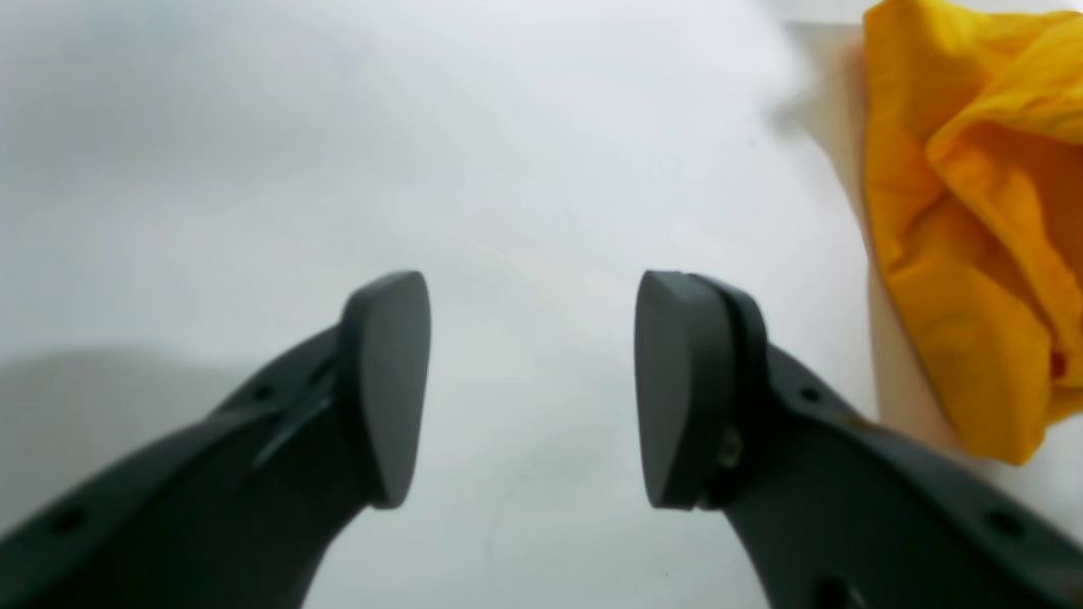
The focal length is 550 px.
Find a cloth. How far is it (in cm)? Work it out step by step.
Position in the image: (1051, 184)
Opposite edges: (1024, 14), (1024, 461)
Span in pixels = 461 - 14 = 447 px
Physical span ≈ 17.3 cm
Depth = focal length * physical span / span in pixels = 550 * 17.3 / 447 = 21.3 cm
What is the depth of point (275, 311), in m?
0.151
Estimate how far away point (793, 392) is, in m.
0.080
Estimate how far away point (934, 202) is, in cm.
21.0
